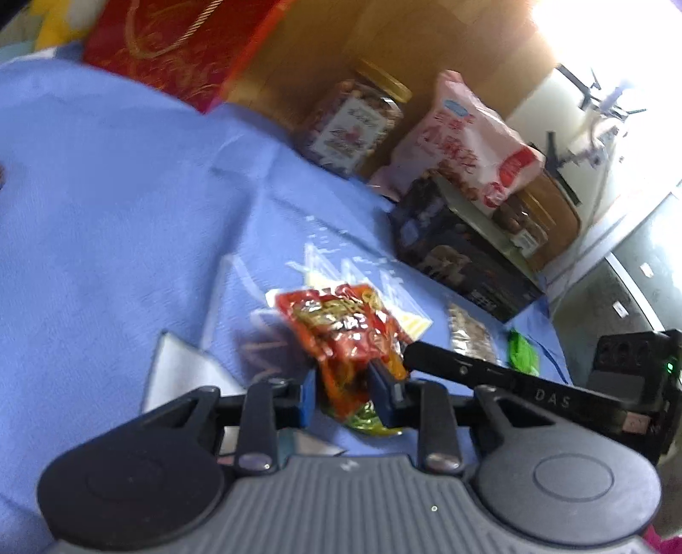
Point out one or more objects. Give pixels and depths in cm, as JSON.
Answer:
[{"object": "red gift box", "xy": [183, 47], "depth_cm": 23.3}, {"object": "red snack packet", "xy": [345, 337], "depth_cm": 15.3}, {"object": "dark box", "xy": [460, 260], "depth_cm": 34.0}, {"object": "pink bag", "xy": [465, 141], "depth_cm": 41.5}, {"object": "blue cloth", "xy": [107, 205], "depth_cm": 14.2}, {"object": "nut jar", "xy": [354, 124], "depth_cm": 36.3}]

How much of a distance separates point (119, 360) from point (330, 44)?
1.534 ft

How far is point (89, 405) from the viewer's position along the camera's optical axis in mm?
86

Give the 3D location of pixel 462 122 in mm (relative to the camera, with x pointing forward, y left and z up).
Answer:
(401, -168, 255)

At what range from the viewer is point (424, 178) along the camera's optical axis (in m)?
0.380

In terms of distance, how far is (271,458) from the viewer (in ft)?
0.199

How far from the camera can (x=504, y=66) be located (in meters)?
0.374

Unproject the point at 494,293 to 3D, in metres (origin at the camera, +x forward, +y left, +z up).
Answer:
(0.371, -0.184, 0.000)

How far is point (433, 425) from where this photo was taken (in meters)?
0.075

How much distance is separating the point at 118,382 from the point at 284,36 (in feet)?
1.539

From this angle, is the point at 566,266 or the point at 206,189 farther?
the point at 566,266

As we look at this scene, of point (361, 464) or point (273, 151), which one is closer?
point (361, 464)

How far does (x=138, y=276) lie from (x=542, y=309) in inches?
29.81

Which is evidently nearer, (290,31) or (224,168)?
(224,168)

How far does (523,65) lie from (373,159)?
0.324 metres

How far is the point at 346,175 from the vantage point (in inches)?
16.55

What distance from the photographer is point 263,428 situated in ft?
0.241

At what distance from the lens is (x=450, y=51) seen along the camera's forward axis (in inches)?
14.28
